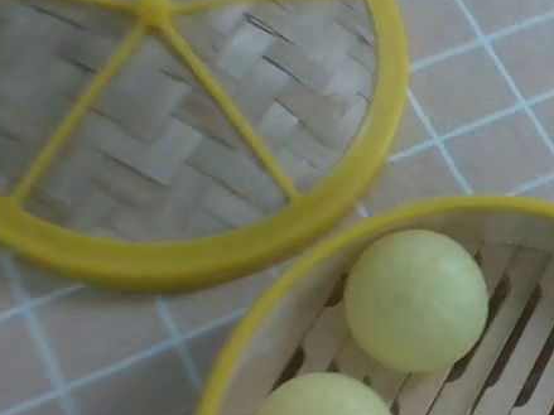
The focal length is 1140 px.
width of the melon ball seen at (x=417, y=286) in scene: 5.4 cm
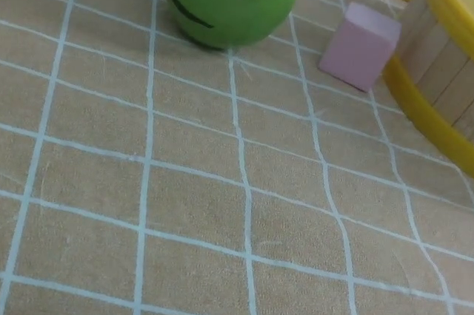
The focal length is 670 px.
width of the pink cube in scene: 3.5 cm
